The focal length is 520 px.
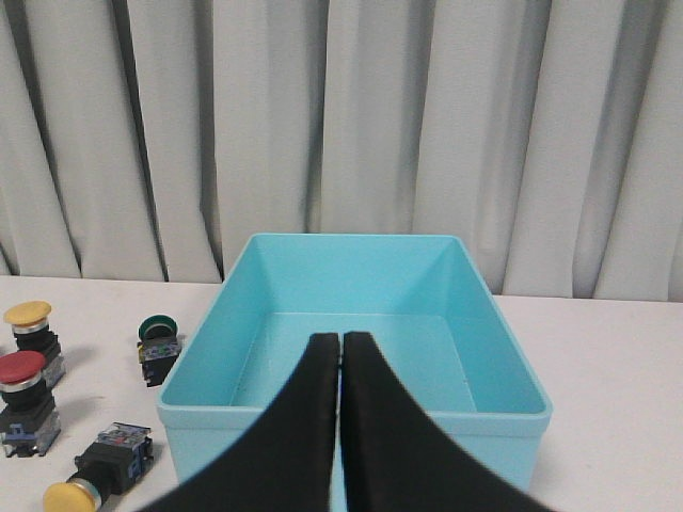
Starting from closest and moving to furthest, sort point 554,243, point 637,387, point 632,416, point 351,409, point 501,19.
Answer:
point 351,409, point 632,416, point 637,387, point 501,19, point 554,243

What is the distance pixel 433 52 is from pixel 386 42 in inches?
2.05

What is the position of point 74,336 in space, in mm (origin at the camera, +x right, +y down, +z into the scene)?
(-289, 102, 581)

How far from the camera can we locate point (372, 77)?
23.06 inches

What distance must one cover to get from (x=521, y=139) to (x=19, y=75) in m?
0.577

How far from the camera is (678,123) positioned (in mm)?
566

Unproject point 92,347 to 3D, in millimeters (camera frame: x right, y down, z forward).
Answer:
(-260, 110, 561)

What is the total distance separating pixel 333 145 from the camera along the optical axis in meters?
0.607

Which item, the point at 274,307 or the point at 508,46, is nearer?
the point at 508,46

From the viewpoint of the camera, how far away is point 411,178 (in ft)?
2.132

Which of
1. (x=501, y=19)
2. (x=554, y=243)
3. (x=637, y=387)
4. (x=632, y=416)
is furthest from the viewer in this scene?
(x=554, y=243)

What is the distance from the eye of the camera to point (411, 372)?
51.5cm

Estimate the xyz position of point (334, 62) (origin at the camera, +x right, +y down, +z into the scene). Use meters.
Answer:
(-0.004, -0.196, 0.570)

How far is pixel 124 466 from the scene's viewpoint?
0.370 meters

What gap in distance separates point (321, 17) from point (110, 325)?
1.368ft

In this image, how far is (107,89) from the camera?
589mm

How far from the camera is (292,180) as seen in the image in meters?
0.636

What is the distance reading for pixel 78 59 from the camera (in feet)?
1.877

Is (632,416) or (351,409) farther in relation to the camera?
(632,416)

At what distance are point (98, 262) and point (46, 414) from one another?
0.324 m

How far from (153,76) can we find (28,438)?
1.228ft

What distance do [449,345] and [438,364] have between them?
1.53 inches
